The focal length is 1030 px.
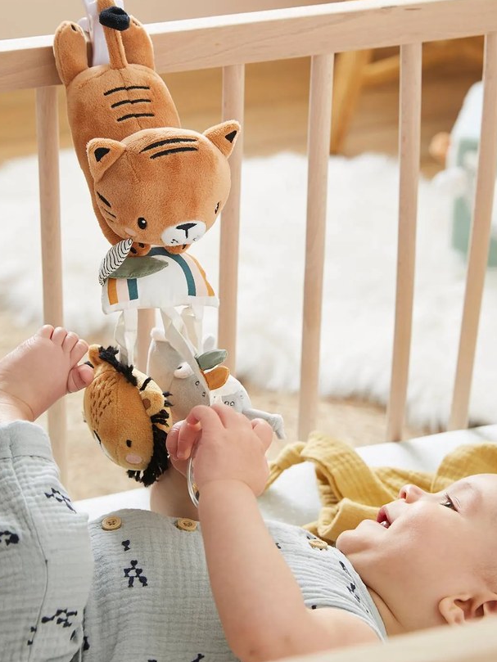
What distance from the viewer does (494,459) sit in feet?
3.48

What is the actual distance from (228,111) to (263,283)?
1.07 meters

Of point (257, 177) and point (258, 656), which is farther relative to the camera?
point (257, 177)

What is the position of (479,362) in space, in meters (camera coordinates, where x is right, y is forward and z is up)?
(0.41, 1.81, -0.05)

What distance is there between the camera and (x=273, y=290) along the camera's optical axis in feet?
6.74

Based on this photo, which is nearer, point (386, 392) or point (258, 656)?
point (258, 656)

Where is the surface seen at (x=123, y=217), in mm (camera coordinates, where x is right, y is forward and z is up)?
(-92, 755, 83)

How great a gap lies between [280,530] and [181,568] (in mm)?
118

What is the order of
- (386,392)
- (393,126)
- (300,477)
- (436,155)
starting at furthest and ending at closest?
(393,126) → (436,155) → (386,392) → (300,477)

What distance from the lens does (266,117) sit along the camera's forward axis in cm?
282

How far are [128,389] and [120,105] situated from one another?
0.73ft

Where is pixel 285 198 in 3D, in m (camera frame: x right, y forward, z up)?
(0.08, 2.38, 0.31)

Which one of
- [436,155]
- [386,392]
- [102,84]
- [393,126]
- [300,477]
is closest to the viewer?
[102,84]

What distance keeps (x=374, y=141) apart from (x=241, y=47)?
1773mm

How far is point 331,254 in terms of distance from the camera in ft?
7.10

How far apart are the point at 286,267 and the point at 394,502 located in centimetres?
124

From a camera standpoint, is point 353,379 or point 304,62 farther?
point 304,62

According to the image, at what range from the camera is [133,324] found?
786mm

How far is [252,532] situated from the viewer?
0.71 meters

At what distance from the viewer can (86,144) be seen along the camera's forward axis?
2.66 ft

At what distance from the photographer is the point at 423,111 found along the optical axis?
9.47 ft

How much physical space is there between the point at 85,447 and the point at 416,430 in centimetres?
56

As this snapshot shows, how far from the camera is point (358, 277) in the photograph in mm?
2105
